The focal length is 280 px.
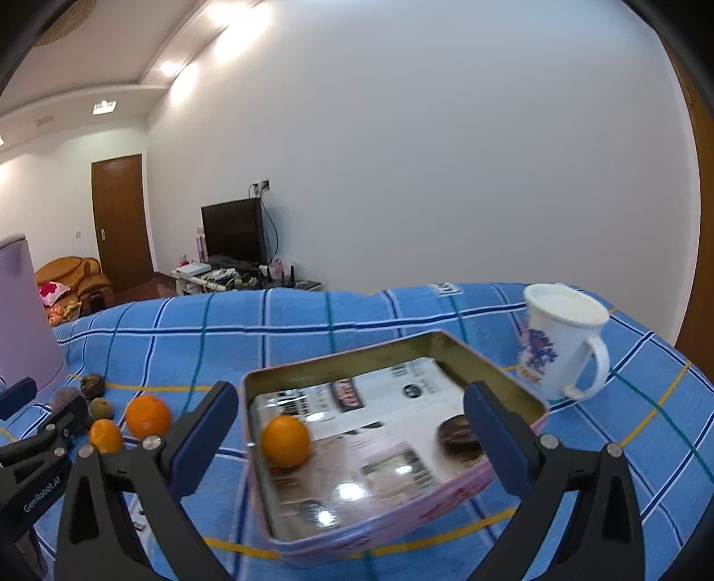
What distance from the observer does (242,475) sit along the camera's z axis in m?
0.161

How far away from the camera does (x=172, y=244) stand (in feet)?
9.570

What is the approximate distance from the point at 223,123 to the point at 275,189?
93.2 cm

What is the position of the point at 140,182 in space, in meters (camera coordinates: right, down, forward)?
(-3.275, -1.945, 3.048)

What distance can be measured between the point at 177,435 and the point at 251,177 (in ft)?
6.549

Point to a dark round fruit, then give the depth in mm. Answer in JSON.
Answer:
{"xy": [460, 439], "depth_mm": 158}

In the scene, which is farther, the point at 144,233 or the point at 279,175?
the point at 144,233

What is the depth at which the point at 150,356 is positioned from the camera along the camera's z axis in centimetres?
26.9

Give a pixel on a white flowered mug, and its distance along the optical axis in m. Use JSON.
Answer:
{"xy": [562, 342], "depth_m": 0.184}

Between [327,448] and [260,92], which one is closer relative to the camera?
[327,448]

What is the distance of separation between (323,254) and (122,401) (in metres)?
1.403

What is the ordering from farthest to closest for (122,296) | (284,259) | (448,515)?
(122,296), (284,259), (448,515)

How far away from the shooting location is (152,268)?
3577mm

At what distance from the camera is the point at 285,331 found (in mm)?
301

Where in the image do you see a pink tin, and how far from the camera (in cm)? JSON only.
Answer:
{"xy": [446, 505], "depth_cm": 12.1}

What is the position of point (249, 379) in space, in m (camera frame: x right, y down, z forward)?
(-0.081, 0.060, 0.208)

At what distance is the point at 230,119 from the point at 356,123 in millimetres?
1225

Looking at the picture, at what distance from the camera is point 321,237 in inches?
59.88

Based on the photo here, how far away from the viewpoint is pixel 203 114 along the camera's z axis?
1836mm

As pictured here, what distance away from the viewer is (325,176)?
4.503ft
